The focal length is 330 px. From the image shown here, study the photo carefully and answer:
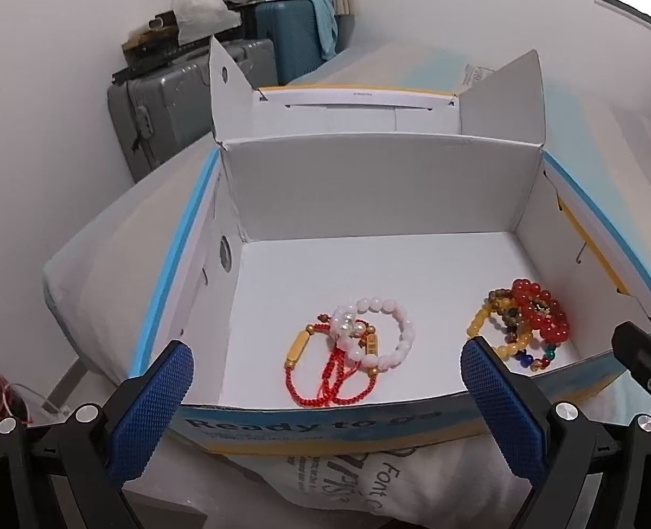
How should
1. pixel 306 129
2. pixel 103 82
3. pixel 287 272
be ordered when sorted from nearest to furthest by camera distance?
pixel 287 272 → pixel 306 129 → pixel 103 82

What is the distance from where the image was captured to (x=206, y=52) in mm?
683

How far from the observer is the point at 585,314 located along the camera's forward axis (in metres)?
0.23

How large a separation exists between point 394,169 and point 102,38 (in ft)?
2.74

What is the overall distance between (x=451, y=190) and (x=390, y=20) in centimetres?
114.1

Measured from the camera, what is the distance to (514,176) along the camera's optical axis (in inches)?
12.10

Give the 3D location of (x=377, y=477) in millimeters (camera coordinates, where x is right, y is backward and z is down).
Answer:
(40, -218, 166)

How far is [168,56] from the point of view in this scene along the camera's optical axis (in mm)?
618

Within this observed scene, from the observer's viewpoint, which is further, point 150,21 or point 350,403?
point 150,21

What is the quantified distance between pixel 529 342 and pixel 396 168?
0.677 feet

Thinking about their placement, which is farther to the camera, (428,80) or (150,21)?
(428,80)

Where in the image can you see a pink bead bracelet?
(383, 331)

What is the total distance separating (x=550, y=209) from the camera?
284mm

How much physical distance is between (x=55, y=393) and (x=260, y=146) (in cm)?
100.9

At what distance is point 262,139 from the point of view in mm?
276

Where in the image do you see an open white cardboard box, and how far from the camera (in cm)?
(383, 179), 31.1 cm

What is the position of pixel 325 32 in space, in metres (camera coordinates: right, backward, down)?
(-0.001, -0.968, -0.813)

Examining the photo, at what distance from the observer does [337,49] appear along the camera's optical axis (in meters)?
1.16

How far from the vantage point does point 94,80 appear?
23.51 inches
